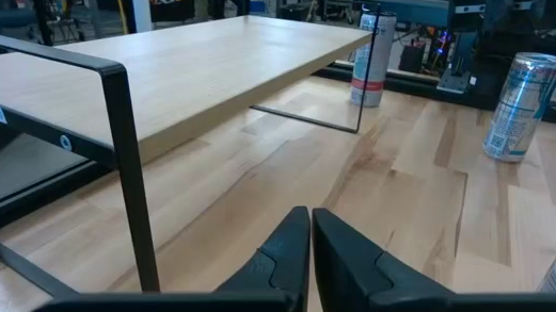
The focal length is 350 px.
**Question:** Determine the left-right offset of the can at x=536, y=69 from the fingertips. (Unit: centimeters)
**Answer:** right 29.1

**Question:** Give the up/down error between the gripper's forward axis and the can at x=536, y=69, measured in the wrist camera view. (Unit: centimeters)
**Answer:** up 2.1

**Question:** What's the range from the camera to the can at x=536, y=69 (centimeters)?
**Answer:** 40.3

